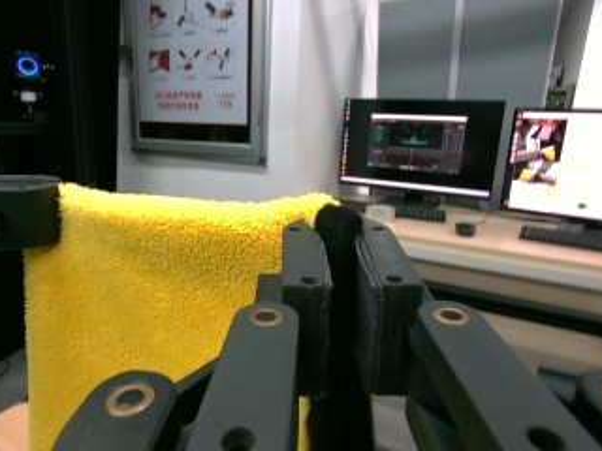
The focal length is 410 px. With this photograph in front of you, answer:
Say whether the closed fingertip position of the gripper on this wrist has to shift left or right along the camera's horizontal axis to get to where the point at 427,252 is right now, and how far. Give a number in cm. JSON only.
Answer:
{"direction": "right", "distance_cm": 37.6}

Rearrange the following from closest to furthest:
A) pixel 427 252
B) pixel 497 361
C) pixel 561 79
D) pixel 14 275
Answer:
1. pixel 497 361
2. pixel 427 252
3. pixel 14 275
4. pixel 561 79

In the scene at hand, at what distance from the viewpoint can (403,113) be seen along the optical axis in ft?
5.352

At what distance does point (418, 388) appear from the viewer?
72 mm

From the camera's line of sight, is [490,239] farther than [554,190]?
No

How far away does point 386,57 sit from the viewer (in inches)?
72.56

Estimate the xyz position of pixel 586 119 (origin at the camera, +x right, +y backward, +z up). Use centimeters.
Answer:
(90.7, -130.1, 33.9)

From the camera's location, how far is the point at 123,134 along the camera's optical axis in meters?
1.642

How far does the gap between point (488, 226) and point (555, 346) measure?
0.441 meters

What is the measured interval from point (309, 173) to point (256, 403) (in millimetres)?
1499

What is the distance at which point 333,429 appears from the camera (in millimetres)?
87

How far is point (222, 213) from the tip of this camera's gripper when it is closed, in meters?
0.036

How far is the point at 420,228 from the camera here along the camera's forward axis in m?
1.383

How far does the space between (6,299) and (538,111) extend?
207.7 cm

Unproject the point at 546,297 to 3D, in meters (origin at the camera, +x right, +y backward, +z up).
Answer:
(0.678, -1.130, -0.200)

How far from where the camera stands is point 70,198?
159mm

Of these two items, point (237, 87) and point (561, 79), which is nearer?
point (237, 87)

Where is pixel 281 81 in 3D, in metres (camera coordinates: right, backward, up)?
(-0.066, -1.349, 0.476)

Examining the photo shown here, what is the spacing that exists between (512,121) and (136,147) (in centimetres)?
144.2

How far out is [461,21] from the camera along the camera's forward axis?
164.9 cm

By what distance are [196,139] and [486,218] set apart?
1.129 m

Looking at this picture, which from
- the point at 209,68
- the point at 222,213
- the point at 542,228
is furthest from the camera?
the point at 209,68

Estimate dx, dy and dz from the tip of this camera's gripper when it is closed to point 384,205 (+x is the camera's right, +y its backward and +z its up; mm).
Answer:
(296, -1380, 78)

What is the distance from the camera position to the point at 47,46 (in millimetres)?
1396

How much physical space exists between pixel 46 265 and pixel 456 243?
48.28 inches

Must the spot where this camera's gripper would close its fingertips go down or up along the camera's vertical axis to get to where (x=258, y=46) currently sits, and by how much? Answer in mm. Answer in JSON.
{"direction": "up", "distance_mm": 602}

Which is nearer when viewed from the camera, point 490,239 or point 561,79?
point 490,239
